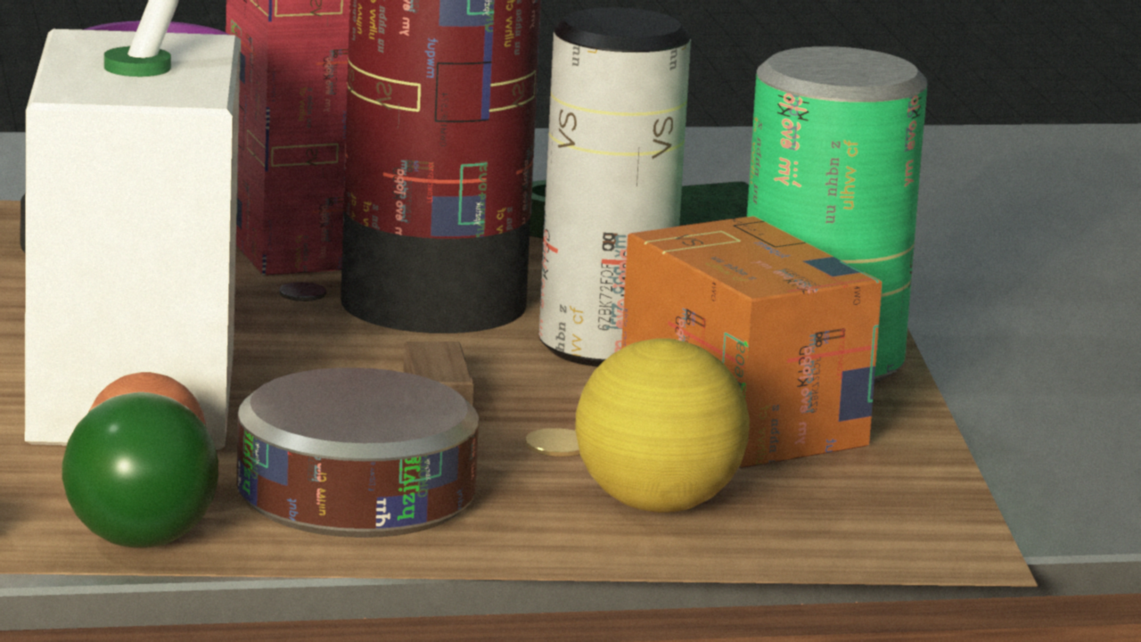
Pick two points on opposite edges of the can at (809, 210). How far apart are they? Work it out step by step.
Physical span ≈ 6.5 cm
Opposite edges: (748, 206), (915, 219)
Span in pixels = √((915 - 748)² + (219 - 206)²) = 168 px
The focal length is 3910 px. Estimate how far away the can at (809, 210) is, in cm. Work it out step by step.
Distance from the camera = focal length × physical span / span in pixels = 3910 × 6.5 / 168 = 151.3 cm
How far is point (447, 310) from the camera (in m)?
1.561
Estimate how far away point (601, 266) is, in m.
1.518
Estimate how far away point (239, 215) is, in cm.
164.8
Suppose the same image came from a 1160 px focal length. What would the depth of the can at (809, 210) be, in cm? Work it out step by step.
Distance from the camera = focal length × physical span / span in pixels = 1160 × 6.5 / 168 = 44.9 cm
